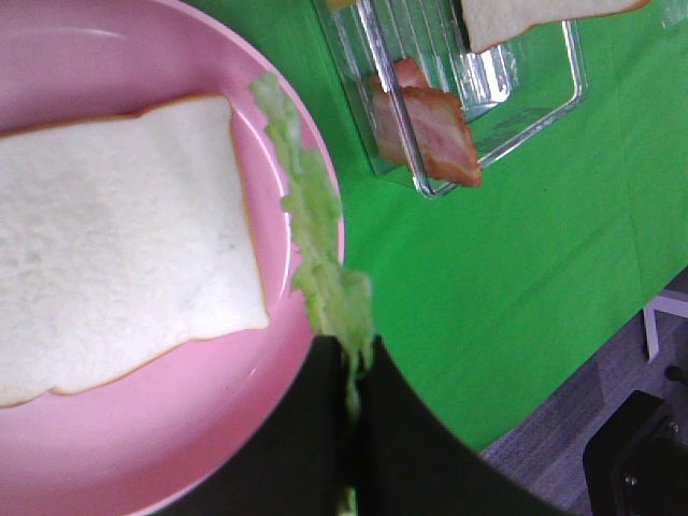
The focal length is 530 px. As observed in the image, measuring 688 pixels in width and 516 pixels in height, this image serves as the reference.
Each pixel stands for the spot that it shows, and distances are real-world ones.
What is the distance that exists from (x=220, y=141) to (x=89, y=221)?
6.0 cm

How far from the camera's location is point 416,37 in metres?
0.30

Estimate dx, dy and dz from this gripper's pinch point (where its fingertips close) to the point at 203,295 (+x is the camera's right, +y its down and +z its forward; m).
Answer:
(-0.058, -0.006, 0.102)

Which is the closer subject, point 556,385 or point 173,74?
point 173,74

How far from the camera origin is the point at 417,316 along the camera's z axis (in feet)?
1.09

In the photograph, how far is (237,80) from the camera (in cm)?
22.3

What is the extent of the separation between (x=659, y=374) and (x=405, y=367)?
7.934ft

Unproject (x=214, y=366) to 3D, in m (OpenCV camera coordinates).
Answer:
(-0.061, 0.063, 0.255)

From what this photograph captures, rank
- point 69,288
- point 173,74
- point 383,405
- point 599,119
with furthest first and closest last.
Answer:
1. point 599,119
2. point 173,74
3. point 69,288
4. point 383,405

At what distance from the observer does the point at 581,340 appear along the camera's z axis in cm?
44.0

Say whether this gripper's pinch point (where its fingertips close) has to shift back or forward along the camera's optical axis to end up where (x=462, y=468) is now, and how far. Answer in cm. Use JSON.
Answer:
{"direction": "back", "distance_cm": 5.2}

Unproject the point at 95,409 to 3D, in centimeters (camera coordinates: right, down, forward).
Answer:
(-10.4, 7.4, 22.7)

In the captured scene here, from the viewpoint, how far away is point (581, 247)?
1.376 ft

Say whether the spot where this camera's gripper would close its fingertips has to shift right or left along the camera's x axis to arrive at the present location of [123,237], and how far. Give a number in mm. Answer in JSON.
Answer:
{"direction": "left", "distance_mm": 82}

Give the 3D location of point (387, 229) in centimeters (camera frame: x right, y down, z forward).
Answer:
(2.7, -0.3, 31.0)

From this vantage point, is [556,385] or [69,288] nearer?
[69,288]

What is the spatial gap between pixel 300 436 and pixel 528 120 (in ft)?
0.90

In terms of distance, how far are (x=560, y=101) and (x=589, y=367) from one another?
192.2 cm

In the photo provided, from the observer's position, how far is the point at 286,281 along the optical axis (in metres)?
0.26

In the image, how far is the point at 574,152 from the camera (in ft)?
1.30

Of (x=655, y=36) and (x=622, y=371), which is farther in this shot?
(x=622, y=371)

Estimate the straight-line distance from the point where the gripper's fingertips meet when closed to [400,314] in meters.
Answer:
0.21

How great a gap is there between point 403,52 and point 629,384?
228.7cm

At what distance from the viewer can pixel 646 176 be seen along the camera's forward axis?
0.46 meters

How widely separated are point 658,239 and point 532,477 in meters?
1.68

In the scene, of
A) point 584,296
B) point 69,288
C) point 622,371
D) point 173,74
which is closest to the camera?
point 69,288

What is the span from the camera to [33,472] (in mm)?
209
